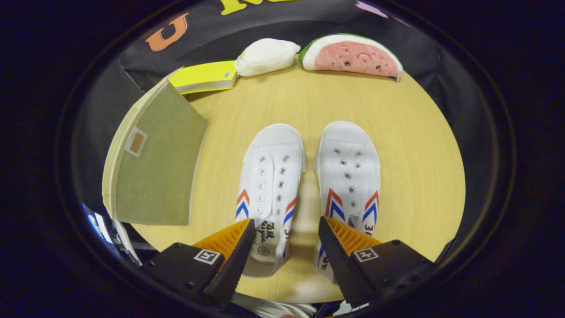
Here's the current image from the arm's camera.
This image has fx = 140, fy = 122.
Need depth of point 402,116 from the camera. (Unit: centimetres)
20.7 centimetres

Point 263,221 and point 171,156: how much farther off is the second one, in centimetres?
3.9 centimetres

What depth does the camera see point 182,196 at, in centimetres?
20.6 centimetres

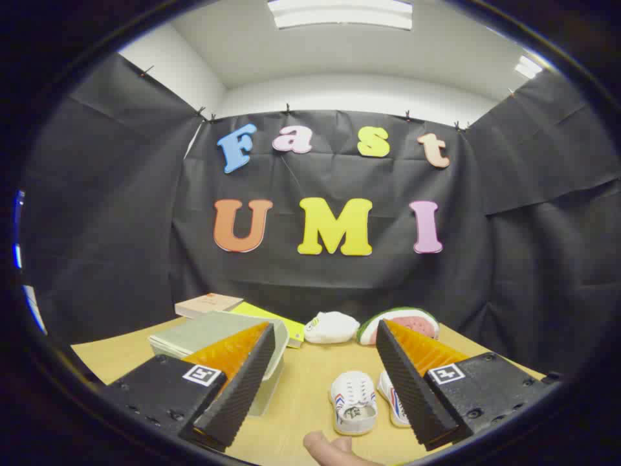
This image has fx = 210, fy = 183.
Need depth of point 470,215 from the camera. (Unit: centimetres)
84.5 centimetres

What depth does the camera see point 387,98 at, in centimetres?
110.3 centimetres

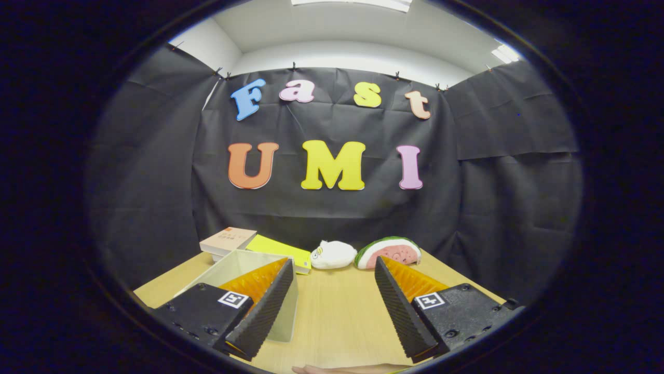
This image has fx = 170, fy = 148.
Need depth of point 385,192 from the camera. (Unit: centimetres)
83.0 centimetres

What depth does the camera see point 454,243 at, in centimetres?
83.5 centimetres

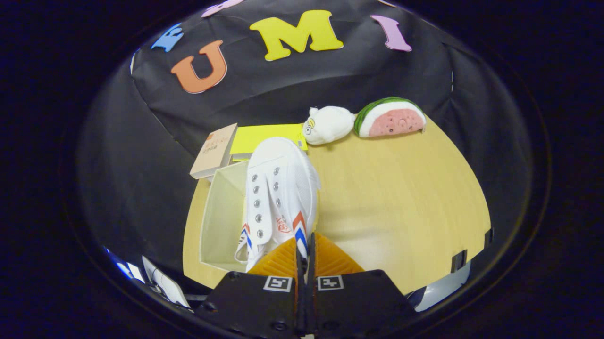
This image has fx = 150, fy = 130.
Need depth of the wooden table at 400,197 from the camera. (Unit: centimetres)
21.4 centimetres

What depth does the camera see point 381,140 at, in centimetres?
30.0 centimetres

